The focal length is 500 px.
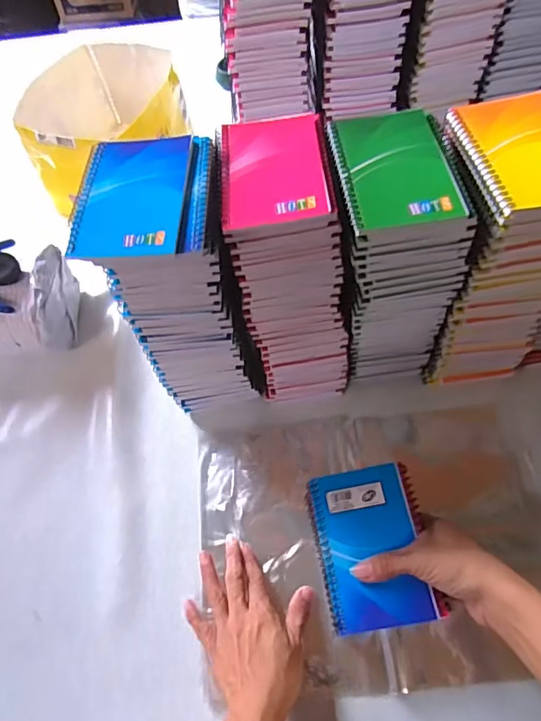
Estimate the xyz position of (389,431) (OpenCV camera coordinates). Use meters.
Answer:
(0.141, 0.085, 0.599)

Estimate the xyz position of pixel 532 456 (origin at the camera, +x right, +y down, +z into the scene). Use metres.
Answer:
(0.274, 0.101, 0.529)

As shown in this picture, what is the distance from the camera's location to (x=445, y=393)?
0.59 metres

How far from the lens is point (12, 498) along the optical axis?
1.750 feet

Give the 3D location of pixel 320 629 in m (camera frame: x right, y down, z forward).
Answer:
(0.046, 0.248, 0.457)

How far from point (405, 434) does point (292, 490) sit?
16.2cm

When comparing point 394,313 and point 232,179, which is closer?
point 232,179

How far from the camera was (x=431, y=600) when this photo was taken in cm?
40.8

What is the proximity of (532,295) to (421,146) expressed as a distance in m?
0.17

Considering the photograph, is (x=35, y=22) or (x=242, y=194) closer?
(x=242, y=194)

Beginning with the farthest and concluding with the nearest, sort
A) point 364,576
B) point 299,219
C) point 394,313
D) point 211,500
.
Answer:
point 211,500 → point 394,313 → point 364,576 → point 299,219

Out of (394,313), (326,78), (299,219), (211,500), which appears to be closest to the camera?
(299,219)

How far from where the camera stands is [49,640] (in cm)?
46.4

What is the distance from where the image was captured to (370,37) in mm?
573

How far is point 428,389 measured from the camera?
0.60 m

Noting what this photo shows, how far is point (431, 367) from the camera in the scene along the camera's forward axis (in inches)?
22.15

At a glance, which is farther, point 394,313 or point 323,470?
point 323,470

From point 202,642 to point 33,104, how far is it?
74.7cm

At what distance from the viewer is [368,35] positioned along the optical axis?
0.57 metres

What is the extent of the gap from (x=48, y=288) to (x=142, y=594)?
0.35 metres

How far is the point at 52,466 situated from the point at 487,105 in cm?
55.2

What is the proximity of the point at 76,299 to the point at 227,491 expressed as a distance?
1.063 feet

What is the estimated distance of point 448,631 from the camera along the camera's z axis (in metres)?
0.51
